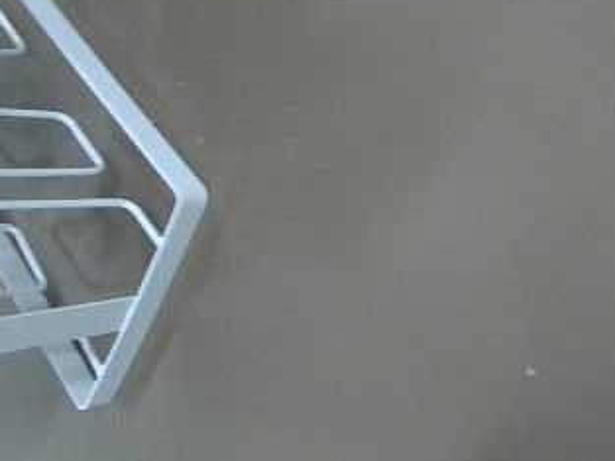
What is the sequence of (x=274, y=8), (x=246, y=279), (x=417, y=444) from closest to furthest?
1. (x=417, y=444)
2. (x=274, y=8)
3. (x=246, y=279)

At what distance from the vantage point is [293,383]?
0.348 meters

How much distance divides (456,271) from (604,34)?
8.8 cm

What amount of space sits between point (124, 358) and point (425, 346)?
0.168 metres

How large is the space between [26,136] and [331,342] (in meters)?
0.225

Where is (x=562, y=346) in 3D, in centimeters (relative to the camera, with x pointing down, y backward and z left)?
(3.4, -26.1, -7.5)

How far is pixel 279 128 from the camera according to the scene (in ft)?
1.118

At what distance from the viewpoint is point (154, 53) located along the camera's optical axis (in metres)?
0.392

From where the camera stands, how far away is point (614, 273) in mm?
246

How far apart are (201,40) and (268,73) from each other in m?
0.042

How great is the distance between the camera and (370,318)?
31.7 centimetres

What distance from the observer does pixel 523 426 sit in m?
0.274

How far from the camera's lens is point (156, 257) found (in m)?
0.382

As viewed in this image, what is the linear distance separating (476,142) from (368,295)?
0.071 metres

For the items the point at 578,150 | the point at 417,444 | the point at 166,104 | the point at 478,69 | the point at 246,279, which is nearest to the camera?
the point at 578,150

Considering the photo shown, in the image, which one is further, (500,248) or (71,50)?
(71,50)

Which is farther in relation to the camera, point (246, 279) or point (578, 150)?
point (246, 279)

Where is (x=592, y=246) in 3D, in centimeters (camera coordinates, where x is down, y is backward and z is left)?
(0.5, -25.0, -8.0)

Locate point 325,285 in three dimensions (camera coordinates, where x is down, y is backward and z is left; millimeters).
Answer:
(20, -331, -7)

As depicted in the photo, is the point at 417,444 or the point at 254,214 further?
the point at 254,214

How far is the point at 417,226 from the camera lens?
0.974 feet

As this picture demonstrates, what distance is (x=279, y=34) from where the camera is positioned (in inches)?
13.21

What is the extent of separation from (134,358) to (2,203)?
0.088 metres
